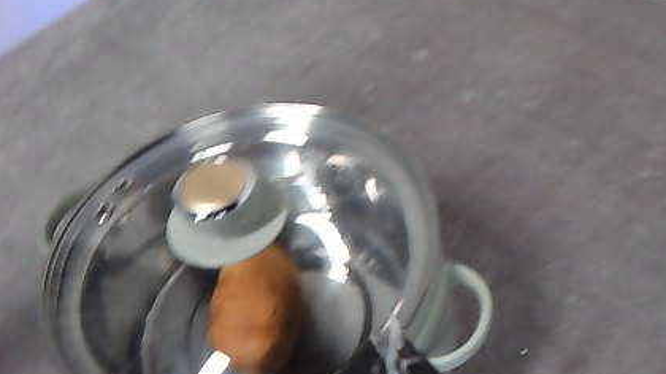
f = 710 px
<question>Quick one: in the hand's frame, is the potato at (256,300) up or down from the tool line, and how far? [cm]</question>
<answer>Move the gripper 13.6 centimetres down.</answer>
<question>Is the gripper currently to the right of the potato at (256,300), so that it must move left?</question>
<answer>Yes.</answer>
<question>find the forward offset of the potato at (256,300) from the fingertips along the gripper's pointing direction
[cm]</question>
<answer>The potato at (256,300): 28.0 centimetres.</answer>
